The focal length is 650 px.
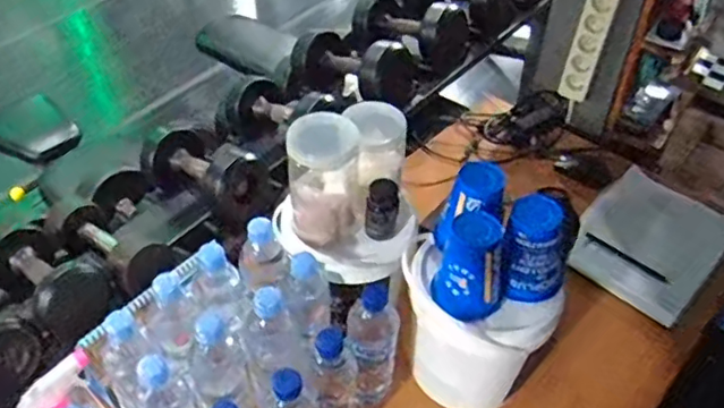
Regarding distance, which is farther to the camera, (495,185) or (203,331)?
(495,185)

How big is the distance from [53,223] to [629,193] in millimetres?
1102

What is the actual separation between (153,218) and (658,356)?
1072mm

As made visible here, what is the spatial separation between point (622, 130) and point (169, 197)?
3.394 feet

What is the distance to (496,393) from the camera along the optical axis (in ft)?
3.00

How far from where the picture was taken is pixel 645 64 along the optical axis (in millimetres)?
1472

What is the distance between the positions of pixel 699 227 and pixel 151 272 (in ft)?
3.35

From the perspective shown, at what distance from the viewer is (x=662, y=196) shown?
1.34 meters

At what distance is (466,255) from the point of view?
2.543 feet

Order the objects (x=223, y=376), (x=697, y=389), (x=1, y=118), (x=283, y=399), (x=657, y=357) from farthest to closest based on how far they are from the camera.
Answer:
(x=1, y=118)
(x=697, y=389)
(x=657, y=357)
(x=223, y=376)
(x=283, y=399)

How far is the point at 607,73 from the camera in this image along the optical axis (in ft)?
4.82

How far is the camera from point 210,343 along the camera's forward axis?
2.395ft

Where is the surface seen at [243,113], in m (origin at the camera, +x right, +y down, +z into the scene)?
(-0.252, -0.190, 1.349)

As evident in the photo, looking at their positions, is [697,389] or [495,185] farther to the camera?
[697,389]

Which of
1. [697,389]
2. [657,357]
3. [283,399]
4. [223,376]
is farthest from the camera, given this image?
[697,389]

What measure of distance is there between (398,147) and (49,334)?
56.1 centimetres

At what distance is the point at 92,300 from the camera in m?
0.93

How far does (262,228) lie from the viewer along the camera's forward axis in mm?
860

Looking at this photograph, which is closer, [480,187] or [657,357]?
[480,187]

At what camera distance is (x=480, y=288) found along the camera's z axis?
0.79m

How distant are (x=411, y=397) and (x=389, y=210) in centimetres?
28.5

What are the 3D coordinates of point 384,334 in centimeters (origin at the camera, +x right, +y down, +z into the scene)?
(3.0, 17.5, 87.7)

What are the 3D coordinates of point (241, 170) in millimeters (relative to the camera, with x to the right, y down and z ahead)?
(-207, -57, 1100)
